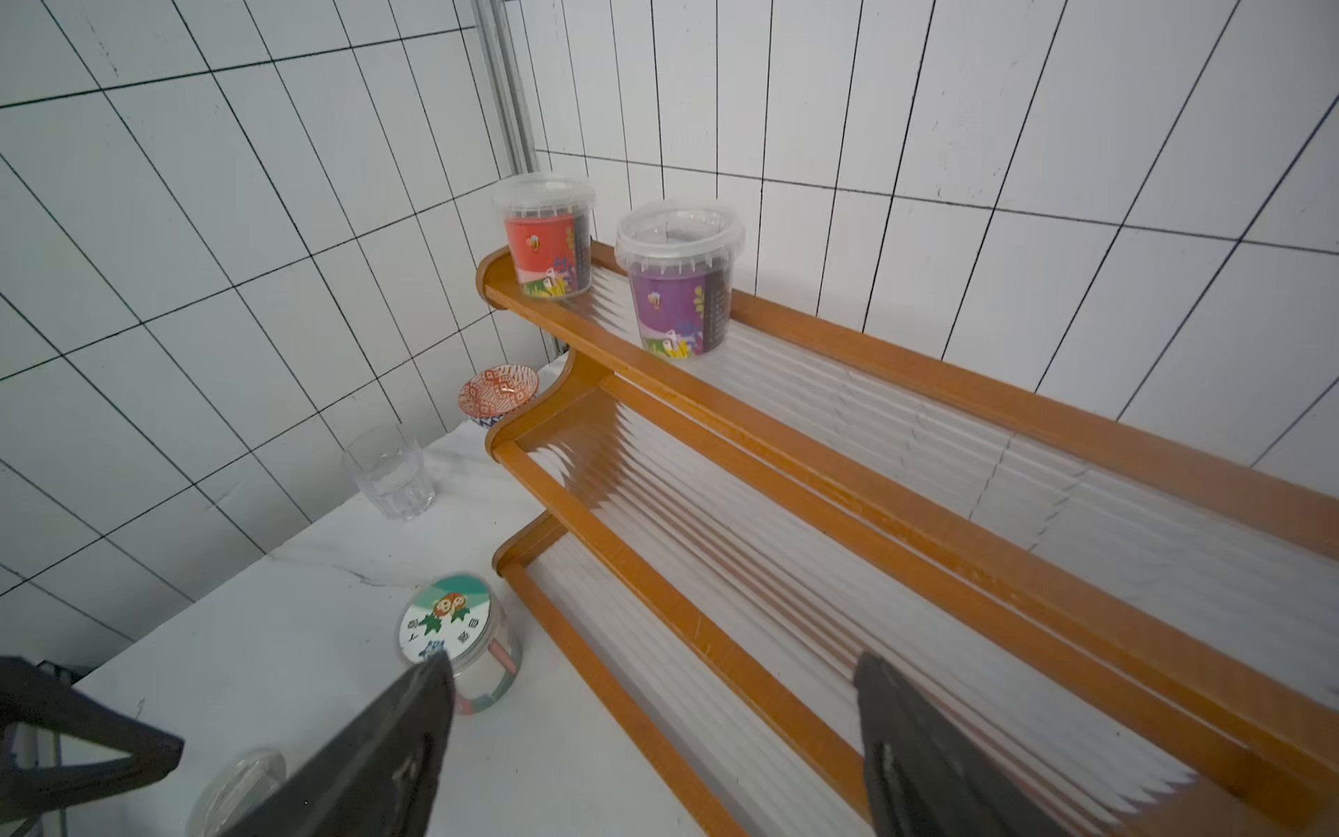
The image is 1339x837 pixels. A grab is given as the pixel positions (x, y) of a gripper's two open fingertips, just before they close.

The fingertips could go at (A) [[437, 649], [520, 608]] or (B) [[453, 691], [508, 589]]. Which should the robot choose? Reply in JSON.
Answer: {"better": "B", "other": "finger_hits_object"}

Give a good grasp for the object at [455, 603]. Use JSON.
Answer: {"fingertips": [[430, 684], [496, 586]]}

